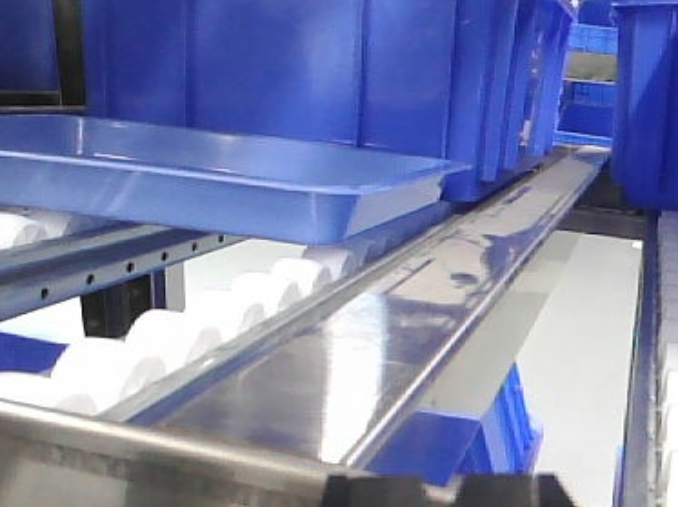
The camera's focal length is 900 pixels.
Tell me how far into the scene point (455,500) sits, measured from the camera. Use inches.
3.9 inches.

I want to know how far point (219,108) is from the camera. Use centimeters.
70.5 centimeters.

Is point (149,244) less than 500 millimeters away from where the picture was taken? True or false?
False.

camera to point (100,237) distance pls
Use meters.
0.513 meters.

